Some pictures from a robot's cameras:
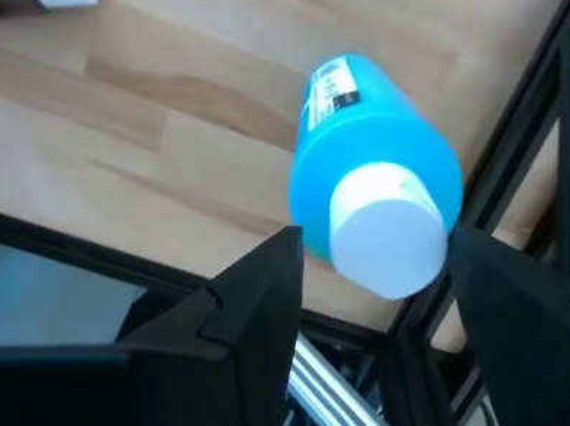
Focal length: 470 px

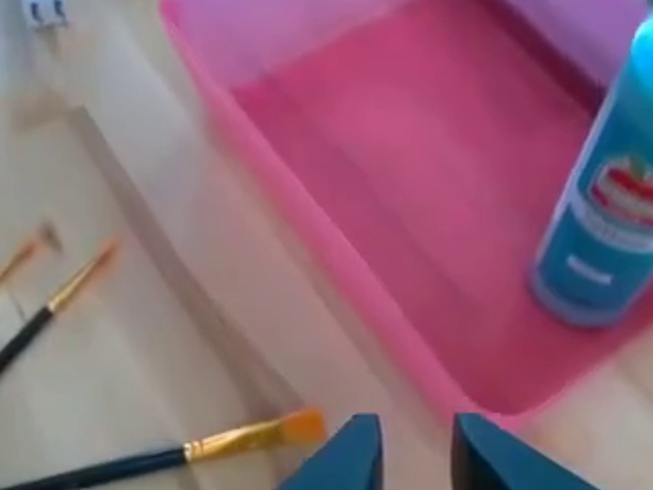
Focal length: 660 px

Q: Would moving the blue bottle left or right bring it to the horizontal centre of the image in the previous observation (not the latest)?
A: Left
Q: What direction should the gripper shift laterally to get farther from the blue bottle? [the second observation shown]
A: Left
